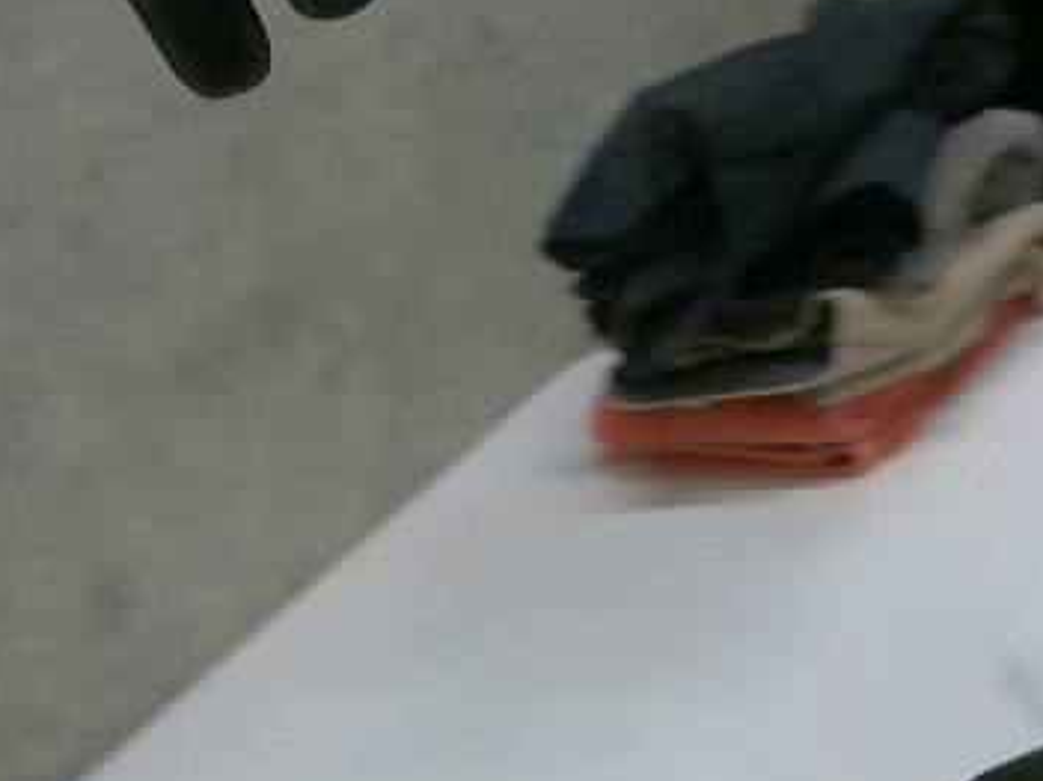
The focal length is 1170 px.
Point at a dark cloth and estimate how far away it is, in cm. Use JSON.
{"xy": [765, 176], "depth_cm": 50.1}
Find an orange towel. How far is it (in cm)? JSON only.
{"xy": [750, 435], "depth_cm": 59.4}
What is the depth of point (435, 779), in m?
0.48
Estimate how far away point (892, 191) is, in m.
0.51
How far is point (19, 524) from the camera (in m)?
0.62
